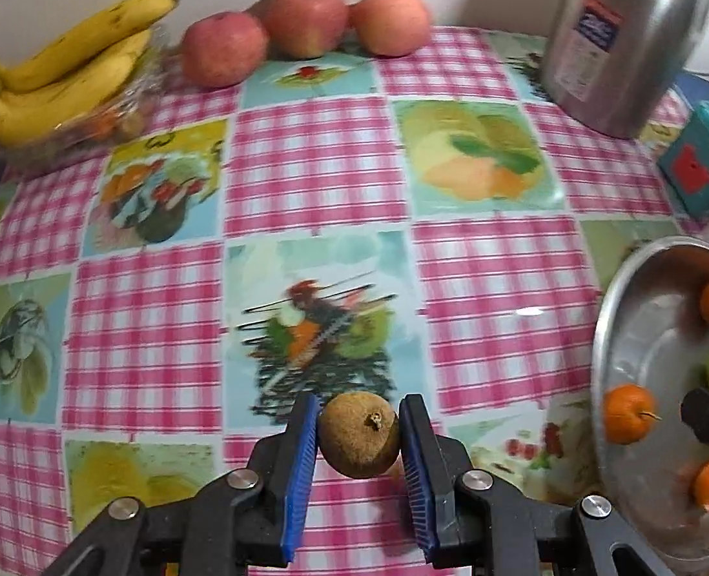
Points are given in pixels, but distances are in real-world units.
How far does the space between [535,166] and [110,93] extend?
34.8 centimetres

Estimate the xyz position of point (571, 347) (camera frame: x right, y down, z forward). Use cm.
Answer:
(13.6, 3.6, 22.1)

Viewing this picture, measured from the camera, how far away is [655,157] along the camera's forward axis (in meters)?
0.29

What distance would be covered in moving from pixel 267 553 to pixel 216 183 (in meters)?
0.26

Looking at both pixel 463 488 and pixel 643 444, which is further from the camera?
pixel 643 444

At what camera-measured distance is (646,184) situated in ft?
0.89

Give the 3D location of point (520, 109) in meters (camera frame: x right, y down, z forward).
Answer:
(0.144, -0.157, 0.300)

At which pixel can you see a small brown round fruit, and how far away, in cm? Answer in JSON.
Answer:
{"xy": [359, 435], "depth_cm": 10.0}

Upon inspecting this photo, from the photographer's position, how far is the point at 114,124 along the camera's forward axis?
0.28 m

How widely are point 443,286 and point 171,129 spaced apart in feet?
0.85

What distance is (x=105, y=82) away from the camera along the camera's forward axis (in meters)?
0.25

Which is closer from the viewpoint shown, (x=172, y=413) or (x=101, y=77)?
(x=172, y=413)

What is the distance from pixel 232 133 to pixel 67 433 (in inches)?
9.97

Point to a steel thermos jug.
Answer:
[637,8]

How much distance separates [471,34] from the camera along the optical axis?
0.35 m

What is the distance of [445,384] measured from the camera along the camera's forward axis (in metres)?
0.21

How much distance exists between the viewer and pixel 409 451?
0.09 meters

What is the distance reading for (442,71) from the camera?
0.32m

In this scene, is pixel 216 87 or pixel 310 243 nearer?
pixel 310 243

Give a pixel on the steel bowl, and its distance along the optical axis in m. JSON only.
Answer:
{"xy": [631, 298], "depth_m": 0.219}
